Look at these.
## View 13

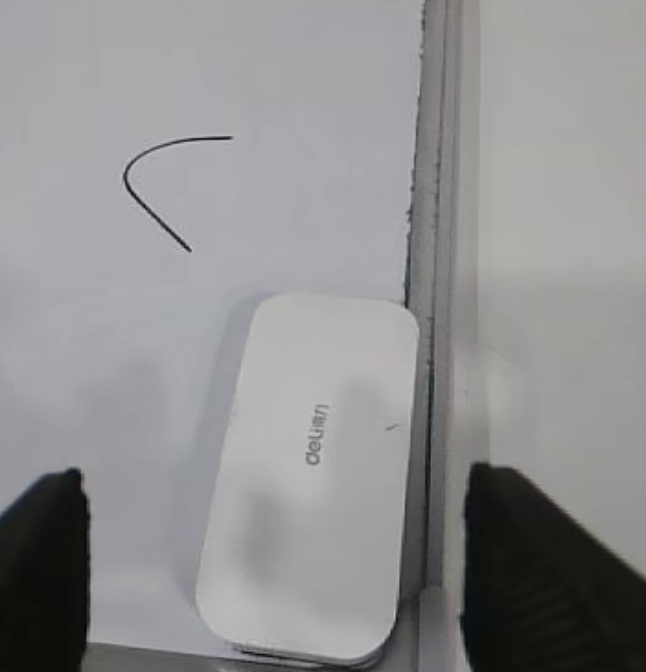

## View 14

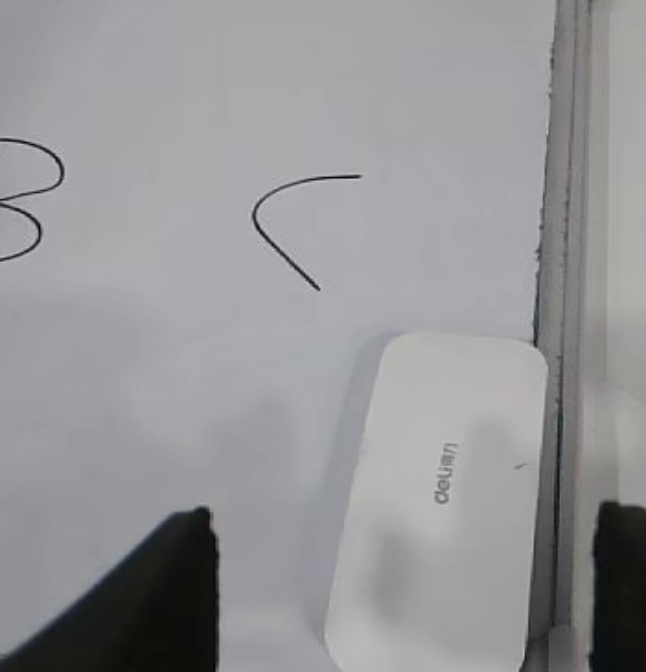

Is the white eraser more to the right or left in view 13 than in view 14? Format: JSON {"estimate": "left"}
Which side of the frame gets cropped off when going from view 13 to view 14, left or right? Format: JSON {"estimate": "right"}
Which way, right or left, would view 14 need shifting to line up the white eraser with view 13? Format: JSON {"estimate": "left"}
